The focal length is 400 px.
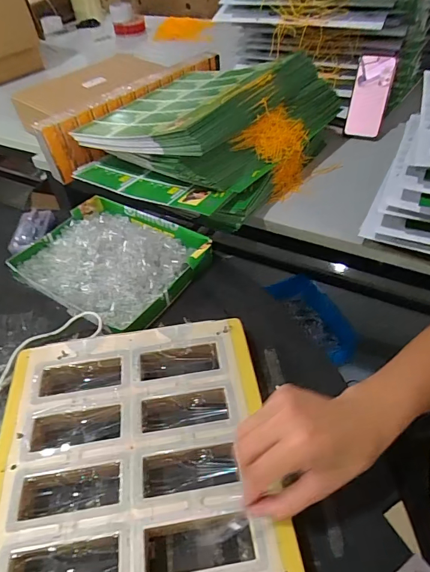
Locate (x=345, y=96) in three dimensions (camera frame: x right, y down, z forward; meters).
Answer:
(0.286, -0.419, 0.874)

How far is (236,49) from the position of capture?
97.5 cm

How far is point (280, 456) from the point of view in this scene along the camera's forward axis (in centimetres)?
27.9

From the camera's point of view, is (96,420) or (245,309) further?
(245,309)

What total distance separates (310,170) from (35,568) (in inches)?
29.33

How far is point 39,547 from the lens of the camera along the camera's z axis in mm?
342

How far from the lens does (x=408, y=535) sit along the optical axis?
1.218ft

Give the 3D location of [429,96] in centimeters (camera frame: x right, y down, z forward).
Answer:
(33.2, -29.3, 61.5)

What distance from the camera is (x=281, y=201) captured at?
2.411ft

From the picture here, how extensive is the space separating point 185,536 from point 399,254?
0.49 meters

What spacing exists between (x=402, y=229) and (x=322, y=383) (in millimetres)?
265

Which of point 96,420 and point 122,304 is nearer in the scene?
point 96,420

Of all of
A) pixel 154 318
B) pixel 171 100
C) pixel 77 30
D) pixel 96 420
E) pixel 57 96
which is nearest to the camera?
pixel 96 420

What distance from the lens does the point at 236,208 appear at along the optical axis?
661 millimetres

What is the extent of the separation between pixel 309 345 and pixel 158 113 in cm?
51.3

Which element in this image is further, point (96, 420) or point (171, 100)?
point (171, 100)

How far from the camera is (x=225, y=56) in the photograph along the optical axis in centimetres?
98.0

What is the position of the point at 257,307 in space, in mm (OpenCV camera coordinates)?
(60, 30, 559)

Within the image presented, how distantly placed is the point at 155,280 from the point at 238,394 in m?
0.23

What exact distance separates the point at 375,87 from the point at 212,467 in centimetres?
82.1

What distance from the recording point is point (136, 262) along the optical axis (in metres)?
0.60

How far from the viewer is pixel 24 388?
453 millimetres

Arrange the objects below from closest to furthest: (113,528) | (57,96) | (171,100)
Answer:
(113,528) < (171,100) < (57,96)
